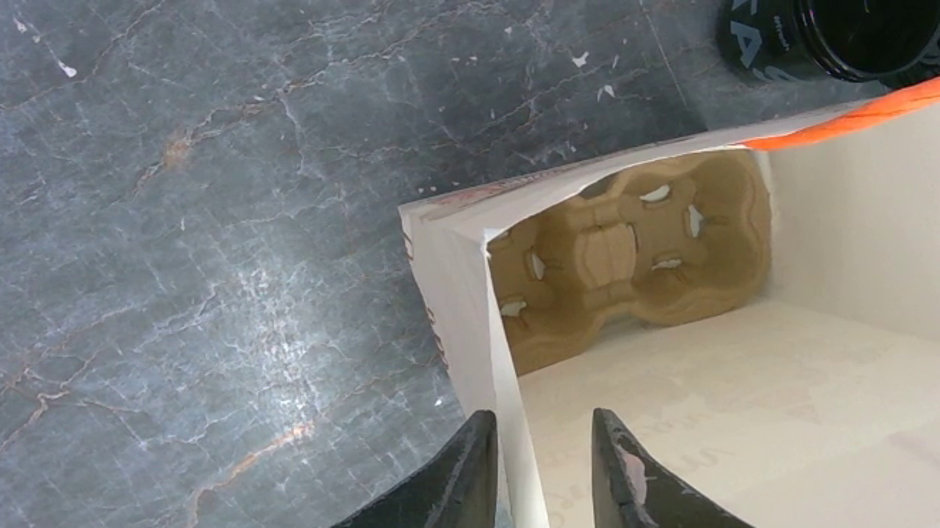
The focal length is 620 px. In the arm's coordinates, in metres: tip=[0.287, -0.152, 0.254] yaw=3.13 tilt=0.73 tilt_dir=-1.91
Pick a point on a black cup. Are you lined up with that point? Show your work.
Black cup: at (890, 42)
Where the gripper would land if lowered straight down: (433, 298)
Error right in the picture: about 0.237 m
Error up in the picture: about 0.141 m
Picture right, in the arm's axes = (cos(yaw), sin(yaw)) = (cos(3.13), sin(3.13)) = (-1.000, 0.012)
Picture up, in the arm's axes = (-sin(yaw), cos(yaw)) = (-0.012, -1.000)
Move = error right * picture right + error up * picture up = 0.237 * (-1.000, 0.012) + 0.141 * (-0.012, -1.000) = (-0.239, -0.138) m
Target = tip + move = (0.287, -0.152) + (-0.239, -0.138) = (0.048, -0.290) m
Distance to move = sqrt((-0.239)^2 + (-0.138)^2) = 0.276 m
Lined up (within 0.02 m)? 0.276 >= 0.02, so no
